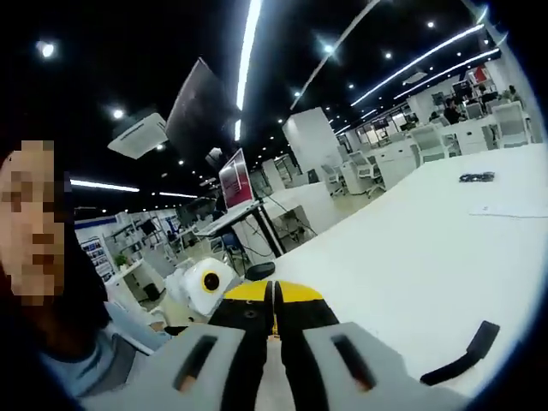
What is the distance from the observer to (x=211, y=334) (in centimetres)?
5.4

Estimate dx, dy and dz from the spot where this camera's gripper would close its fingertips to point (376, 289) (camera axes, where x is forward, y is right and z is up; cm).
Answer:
(19.9, 22.0, -13.6)

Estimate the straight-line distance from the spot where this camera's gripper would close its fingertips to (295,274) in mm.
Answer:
482

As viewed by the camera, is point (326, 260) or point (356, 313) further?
point (326, 260)

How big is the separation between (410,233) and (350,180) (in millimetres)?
3613

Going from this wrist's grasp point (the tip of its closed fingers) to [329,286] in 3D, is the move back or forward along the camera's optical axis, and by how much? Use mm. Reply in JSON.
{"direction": "forward", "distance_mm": 300}

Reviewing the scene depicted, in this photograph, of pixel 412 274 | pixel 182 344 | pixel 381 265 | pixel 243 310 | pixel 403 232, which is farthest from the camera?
pixel 403 232

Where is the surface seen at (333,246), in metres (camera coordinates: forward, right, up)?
(0.651, 0.229, -0.158)

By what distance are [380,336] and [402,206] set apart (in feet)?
2.039

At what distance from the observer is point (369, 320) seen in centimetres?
25.7

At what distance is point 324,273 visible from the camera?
501mm

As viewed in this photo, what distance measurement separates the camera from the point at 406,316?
8.36 inches

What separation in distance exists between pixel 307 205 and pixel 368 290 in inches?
76.65

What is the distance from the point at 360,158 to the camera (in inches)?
124.47

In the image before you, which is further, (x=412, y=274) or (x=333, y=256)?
(x=333, y=256)

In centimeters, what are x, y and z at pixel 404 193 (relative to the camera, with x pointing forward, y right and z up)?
(78.6, 70.3, 6.2)

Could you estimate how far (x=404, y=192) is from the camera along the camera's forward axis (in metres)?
0.794

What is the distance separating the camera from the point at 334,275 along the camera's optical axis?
0.468 m

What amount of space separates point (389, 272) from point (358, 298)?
0.104 metres

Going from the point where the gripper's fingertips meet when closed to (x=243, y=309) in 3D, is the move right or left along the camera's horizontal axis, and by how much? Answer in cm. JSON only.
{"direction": "left", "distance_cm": 2.6}

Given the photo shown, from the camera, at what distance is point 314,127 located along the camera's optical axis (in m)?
4.788

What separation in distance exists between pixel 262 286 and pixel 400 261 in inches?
17.06

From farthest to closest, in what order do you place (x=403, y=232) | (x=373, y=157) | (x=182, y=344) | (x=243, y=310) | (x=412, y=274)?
(x=373, y=157) → (x=403, y=232) → (x=412, y=274) → (x=243, y=310) → (x=182, y=344)

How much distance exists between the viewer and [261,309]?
7.9 centimetres

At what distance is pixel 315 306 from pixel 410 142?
9.354 ft

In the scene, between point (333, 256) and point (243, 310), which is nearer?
point (243, 310)

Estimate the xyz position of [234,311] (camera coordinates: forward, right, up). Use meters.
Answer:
(0.076, -0.019, -0.052)
